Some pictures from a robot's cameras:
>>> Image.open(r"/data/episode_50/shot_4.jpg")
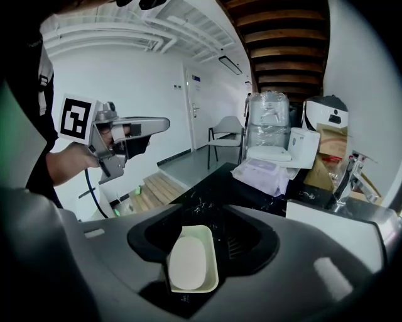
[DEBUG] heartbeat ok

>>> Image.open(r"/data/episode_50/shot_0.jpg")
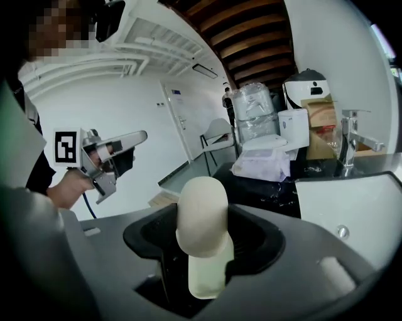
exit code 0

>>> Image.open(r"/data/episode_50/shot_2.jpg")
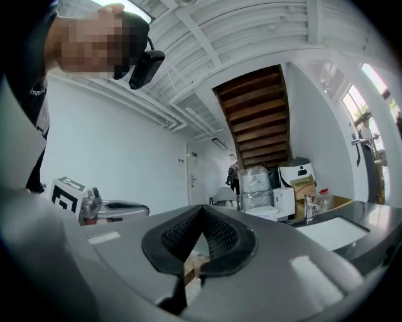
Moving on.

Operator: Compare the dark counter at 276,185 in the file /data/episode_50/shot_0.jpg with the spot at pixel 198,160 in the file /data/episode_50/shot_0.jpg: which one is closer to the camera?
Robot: dark counter at 276,185 in the file /data/episode_50/shot_0.jpg
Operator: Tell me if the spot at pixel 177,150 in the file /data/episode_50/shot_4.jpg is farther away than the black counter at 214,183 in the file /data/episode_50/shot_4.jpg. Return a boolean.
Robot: True
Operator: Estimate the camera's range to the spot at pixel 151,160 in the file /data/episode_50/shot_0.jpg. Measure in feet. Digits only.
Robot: 5.6
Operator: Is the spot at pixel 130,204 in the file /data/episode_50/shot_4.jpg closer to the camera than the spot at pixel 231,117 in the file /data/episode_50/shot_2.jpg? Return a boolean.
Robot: True
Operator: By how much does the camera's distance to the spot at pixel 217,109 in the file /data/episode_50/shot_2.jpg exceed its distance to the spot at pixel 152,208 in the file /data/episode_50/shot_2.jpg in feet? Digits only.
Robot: 1.1
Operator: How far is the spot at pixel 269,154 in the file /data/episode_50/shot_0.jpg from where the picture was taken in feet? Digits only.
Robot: 0.8
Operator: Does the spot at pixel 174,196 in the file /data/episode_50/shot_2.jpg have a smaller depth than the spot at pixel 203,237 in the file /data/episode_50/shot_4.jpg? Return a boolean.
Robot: False
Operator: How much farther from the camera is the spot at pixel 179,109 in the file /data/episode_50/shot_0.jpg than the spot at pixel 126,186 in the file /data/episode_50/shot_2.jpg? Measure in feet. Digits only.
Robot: 2.8
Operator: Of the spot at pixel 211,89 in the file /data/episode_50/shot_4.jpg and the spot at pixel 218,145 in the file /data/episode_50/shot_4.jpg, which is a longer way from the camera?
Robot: spot at pixel 211,89 in the file /data/episode_50/shot_4.jpg
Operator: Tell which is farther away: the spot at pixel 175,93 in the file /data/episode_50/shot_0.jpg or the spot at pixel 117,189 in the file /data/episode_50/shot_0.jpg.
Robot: spot at pixel 175,93 in the file /data/episode_50/shot_0.jpg
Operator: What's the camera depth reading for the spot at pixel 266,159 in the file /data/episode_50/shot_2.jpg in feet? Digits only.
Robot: 7.7
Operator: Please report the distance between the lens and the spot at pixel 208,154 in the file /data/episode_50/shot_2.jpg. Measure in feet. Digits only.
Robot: 12.4
